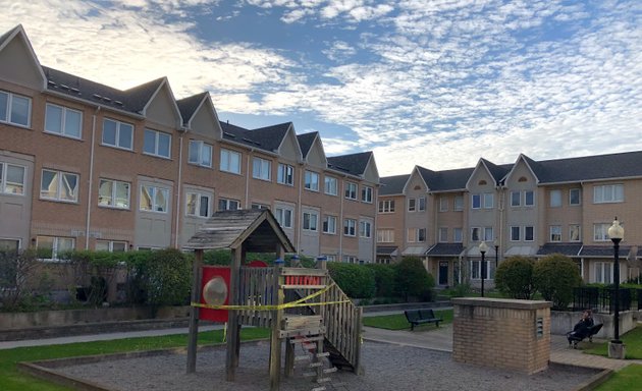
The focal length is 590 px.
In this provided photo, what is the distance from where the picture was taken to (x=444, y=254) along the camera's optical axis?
5956cm

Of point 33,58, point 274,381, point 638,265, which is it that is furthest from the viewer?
point 638,265

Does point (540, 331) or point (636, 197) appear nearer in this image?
point (540, 331)

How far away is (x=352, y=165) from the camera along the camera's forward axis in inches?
2042

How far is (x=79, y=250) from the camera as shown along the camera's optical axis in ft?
70.5

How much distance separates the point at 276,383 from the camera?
36.6 ft

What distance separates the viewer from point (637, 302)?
92.1ft

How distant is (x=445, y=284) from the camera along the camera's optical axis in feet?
199

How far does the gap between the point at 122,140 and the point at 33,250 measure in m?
13.2

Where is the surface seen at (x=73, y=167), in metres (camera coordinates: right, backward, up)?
(-11.94, -28.58, 1.35)

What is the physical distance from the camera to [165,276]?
21656mm

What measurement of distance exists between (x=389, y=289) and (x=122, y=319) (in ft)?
61.2

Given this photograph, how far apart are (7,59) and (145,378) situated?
65.3ft

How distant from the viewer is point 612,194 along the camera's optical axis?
49906mm

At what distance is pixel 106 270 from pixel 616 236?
17.4m

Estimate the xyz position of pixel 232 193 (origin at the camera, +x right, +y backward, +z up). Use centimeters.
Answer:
(-559, -3753, 10)

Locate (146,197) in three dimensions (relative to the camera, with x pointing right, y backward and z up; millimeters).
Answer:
(-9559, -32344, -84)

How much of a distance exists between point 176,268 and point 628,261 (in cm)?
3446

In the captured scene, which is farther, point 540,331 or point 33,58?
point 33,58

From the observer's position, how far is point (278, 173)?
41.3 m

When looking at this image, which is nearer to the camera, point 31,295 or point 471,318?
point 471,318

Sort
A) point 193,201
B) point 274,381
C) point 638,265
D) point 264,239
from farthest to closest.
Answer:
1. point 638,265
2. point 193,201
3. point 264,239
4. point 274,381

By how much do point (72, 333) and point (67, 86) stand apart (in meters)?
16.4
